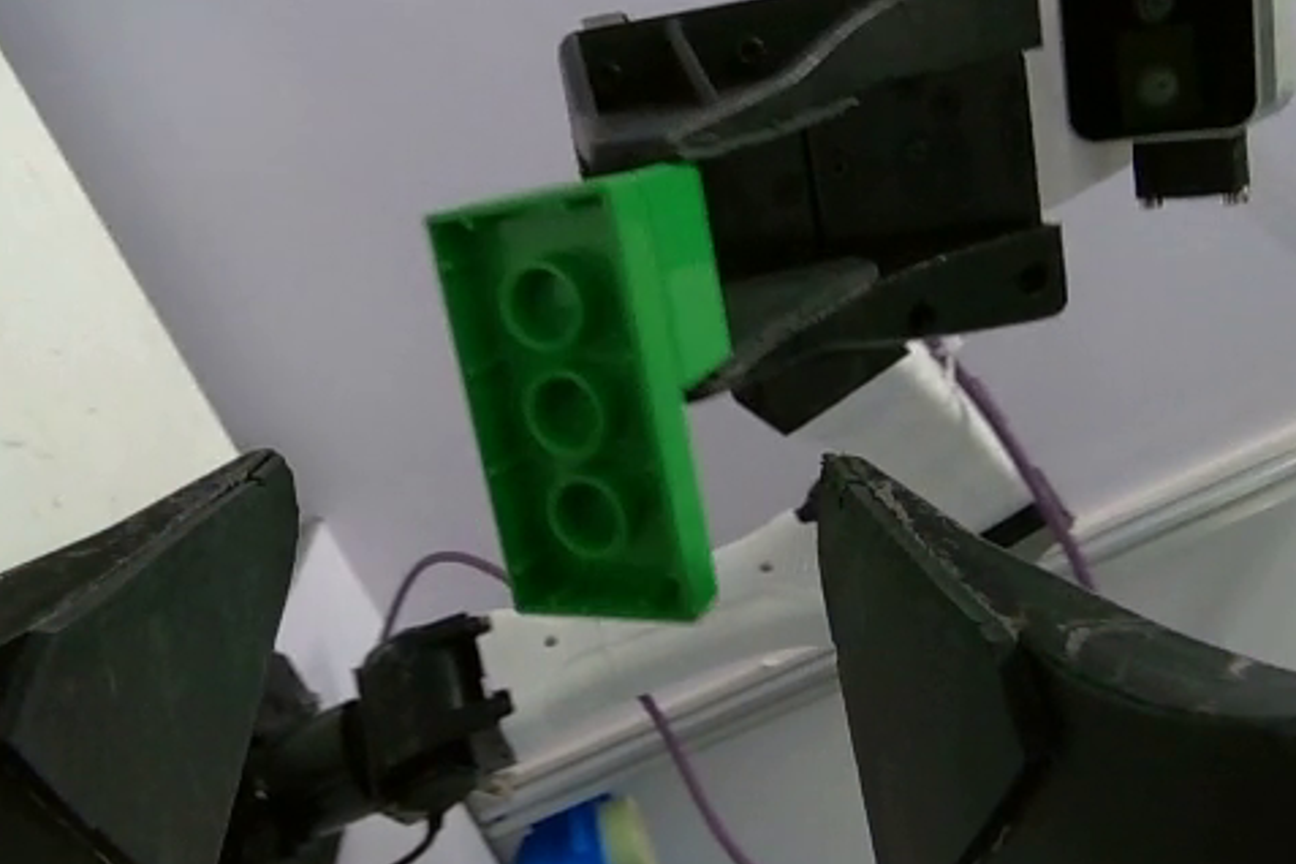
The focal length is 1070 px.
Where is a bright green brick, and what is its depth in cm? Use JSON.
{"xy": [577, 289], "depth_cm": 15.0}
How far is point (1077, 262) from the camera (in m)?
0.836
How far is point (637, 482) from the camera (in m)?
0.157
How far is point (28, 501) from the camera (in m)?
0.504
